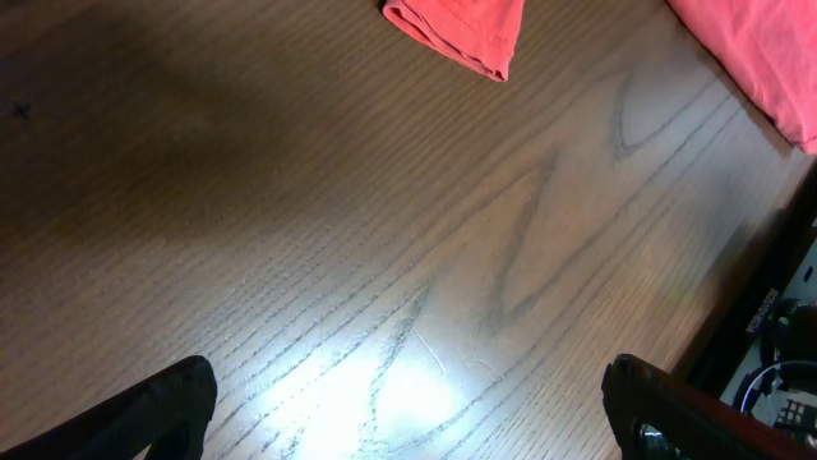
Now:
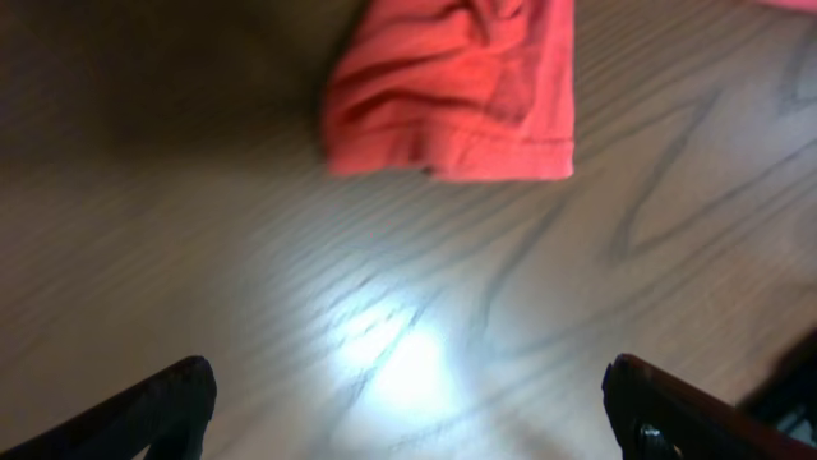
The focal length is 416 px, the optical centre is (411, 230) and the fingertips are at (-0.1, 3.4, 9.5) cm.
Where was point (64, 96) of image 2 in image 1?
out of view
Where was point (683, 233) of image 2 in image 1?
[554, 287]
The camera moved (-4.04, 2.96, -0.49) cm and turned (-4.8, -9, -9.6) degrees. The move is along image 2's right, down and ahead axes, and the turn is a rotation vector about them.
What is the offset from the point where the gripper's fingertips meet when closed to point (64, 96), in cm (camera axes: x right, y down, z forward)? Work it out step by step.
Same point in image 1: out of view, so can't triangulate
Depth: about 15.4 cm
Right of the camera: about -13.0 cm
Down from the camera: about -5.0 cm
From the fingertips = (right, down, depth) - fingertips = (-13.0, -5.0, 15.4) - (-0.1, 3.4, 9.5) = (-12.9, -8.4, 5.9) cm
Between the fingers? no
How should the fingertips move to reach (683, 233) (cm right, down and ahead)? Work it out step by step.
Same point in image 1: (554, 287)
Lens distortion: small
Corrected for the turn = (554, 287) rotated by (4.8, 9, 9.6) degrees = (620, 285)
Shift in x = 620 - 683 = -63 px
Pixels from centre = 620 - 411 = 209 px
Depth = (focal length * move right - pixels from centre * move ahead) / shift = (416 * (-4.04) - 209 * (-0.49)) / (-63) = (-1680.64 - (-102.41)) / (-63) = -1578.23 / (-63) = 25.1 cm
Right of the camera: about 16.6 cm
Down from the camera: about 0.2 cm
From the fingertips = (right, down, depth) - fingertips = (16.6, 0.2, 25.1) - (-0.1, 3.4, 9.5) = (16.7, -3.2, 15.6) cm
Between the fingers? no
